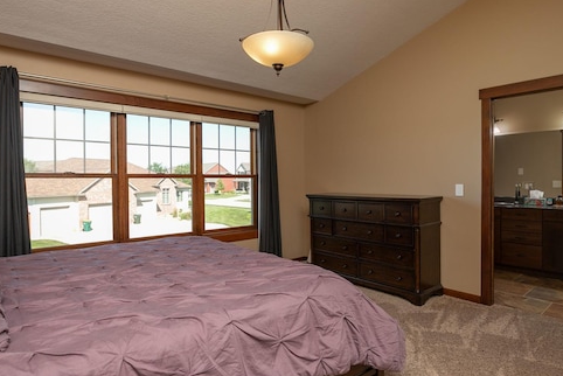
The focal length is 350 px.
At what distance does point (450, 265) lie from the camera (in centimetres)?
376

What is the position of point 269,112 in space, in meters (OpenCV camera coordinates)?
(-0.16, -0.98, 4.60)

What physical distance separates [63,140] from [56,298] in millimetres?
2236

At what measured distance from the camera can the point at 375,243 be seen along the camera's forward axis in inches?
149

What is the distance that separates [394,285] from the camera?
12.0 ft

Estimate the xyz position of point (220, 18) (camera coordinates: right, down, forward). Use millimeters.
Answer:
(-542, -1495, 3089)

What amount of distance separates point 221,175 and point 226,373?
130 inches

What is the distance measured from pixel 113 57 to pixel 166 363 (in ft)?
9.60

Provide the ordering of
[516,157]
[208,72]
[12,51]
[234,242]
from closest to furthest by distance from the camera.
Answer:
[12,51], [208,72], [234,242], [516,157]

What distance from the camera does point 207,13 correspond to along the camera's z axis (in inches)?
118

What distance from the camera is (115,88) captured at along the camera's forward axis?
11.3ft

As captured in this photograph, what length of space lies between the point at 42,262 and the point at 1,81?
1.58m

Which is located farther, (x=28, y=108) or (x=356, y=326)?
(x=28, y=108)

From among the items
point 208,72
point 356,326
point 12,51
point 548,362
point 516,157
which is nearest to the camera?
point 356,326

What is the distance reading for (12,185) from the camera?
2814 millimetres

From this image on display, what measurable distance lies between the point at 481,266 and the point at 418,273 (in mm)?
643

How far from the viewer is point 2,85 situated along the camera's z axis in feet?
9.17

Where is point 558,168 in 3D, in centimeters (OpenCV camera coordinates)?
(380, -26, 494)

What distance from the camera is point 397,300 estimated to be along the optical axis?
141 inches

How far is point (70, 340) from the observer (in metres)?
1.16

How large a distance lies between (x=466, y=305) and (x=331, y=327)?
2.45m

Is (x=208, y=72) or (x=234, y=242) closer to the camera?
(x=208, y=72)

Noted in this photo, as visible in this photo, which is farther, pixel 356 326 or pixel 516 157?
pixel 516 157
